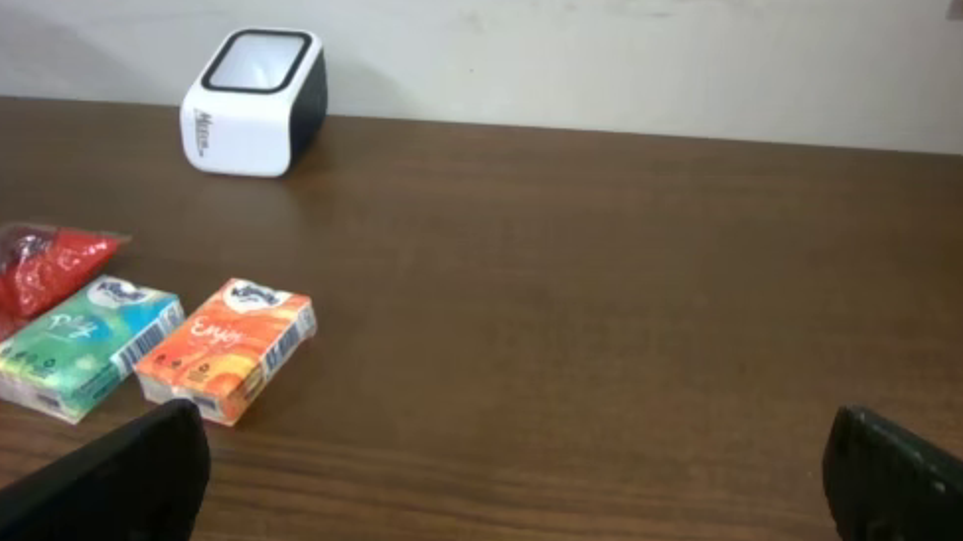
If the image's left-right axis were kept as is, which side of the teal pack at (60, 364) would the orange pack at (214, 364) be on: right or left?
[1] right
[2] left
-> [1] right
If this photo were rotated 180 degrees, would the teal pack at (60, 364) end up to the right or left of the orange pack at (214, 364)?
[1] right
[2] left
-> [1] right
